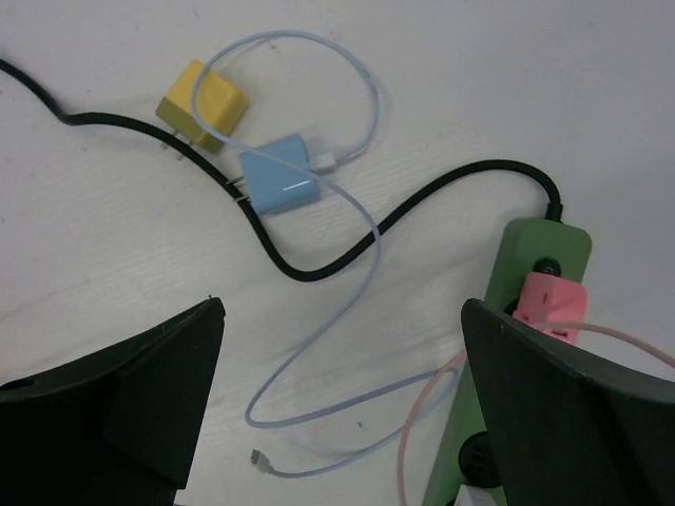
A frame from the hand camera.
1. The pink plug, left or right of the fingertips, and how much in m?
0.103 meters to the right
2. Distance the end effector must still advance to draw level with the pink plug in m?
Approx. 0.036 meters
